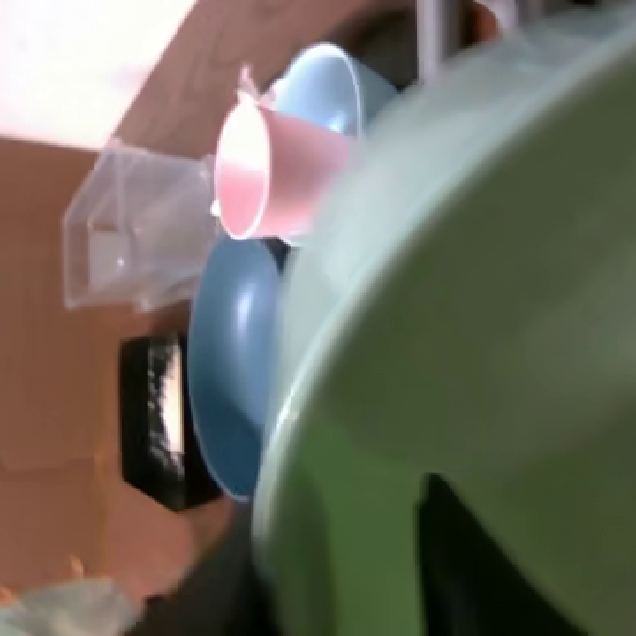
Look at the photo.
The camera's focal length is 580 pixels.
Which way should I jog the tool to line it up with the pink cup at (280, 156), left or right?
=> Looks like left.
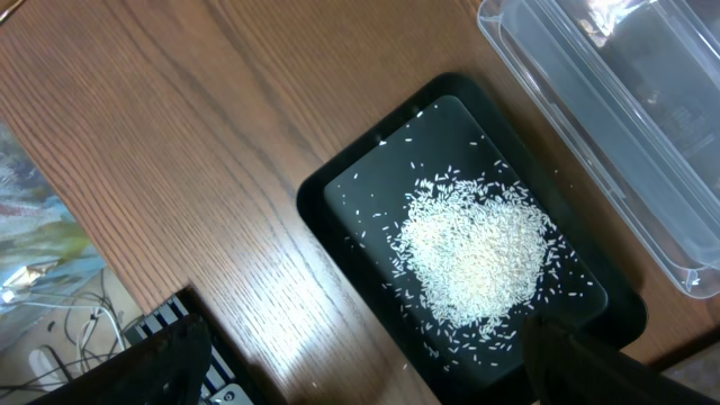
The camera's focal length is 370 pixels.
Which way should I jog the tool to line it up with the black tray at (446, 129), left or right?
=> Looks like right.
